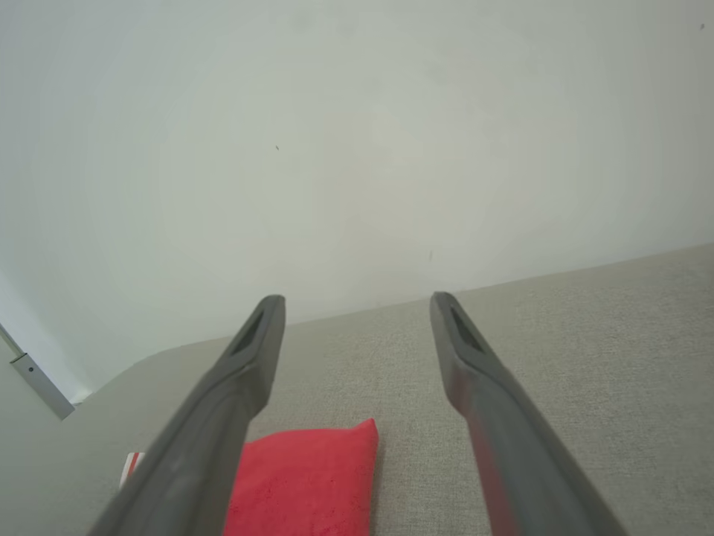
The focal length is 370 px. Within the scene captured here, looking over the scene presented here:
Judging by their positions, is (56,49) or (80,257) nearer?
(56,49)

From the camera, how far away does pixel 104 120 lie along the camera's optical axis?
0.707 metres

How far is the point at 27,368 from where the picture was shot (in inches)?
42.31

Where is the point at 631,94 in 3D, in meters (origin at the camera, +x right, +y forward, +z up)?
(0.342, 0.446, 0.217)

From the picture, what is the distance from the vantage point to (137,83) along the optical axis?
0.653 meters

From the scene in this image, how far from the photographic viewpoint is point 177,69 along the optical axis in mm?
622

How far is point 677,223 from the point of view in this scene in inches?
18.78

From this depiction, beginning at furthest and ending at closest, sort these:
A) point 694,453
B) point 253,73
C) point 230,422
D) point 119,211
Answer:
point 119,211 > point 253,73 > point 694,453 > point 230,422

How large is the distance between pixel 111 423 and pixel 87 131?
572 mm

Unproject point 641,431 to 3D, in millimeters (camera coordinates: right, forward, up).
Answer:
(167, 196, -95)

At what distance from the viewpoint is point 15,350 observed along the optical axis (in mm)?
1063

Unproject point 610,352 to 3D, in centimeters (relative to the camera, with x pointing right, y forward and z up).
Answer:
(19.1, 25.9, -6.3)

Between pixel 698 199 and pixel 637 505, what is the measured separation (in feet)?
1.569

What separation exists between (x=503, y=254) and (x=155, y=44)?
65.1cm

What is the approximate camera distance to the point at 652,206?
0.480 metres

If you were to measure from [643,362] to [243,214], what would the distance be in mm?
628

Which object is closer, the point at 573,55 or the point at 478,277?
the point at 573,55

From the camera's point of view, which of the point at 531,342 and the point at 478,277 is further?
the point at 478,277

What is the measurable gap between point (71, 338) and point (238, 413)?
1242mm

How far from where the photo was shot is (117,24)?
0.624 meters

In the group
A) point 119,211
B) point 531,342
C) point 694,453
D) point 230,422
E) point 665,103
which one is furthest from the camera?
point 119,211

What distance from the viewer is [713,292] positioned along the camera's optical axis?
0.277m

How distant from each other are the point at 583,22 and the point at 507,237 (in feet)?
0.908
